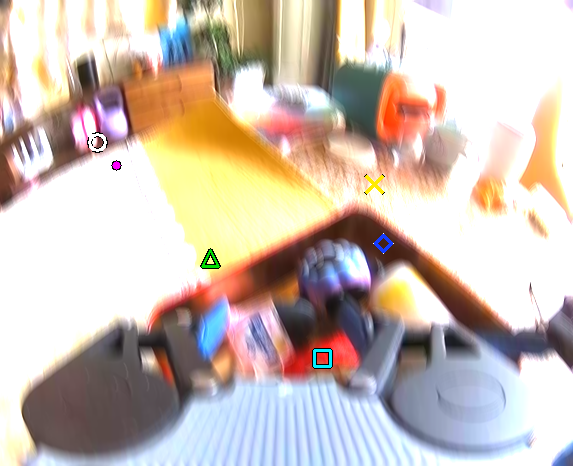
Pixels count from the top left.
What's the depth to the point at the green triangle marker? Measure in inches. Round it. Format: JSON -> {"estimate_in": 10}
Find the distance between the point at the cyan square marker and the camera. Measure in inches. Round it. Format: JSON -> {"estimate_in": 6}
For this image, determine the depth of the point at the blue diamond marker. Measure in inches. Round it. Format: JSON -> {"estimate_in": 8}
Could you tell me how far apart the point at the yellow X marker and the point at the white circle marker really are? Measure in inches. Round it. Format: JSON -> {"estimate_in": 59}
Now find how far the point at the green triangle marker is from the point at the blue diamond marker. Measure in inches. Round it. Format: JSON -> {"estimate_in": 6}
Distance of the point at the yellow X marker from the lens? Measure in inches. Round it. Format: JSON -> {"estimate_in": 14}
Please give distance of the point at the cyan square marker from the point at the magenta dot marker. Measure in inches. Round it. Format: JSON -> {"estimate_in": 16}
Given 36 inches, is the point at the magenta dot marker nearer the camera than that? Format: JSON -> {"estimate": true}
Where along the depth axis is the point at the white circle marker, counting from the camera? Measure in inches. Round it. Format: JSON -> {"estimate_in": 46}
